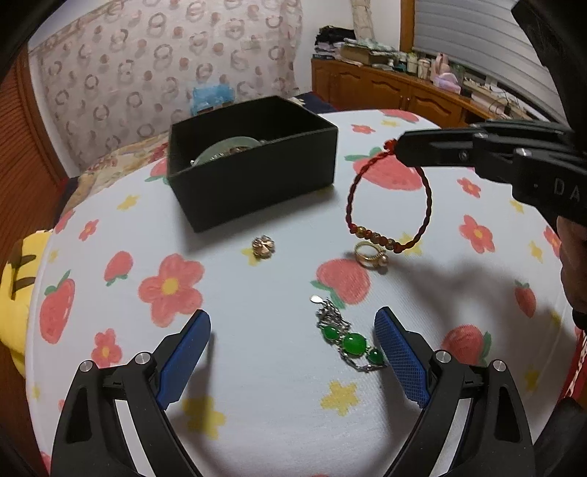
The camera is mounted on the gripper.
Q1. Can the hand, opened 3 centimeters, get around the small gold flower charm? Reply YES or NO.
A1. YES

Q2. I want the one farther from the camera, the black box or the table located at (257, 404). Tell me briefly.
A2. Probably the black box.

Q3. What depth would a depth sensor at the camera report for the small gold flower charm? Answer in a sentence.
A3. That's 15.4 centimeters.

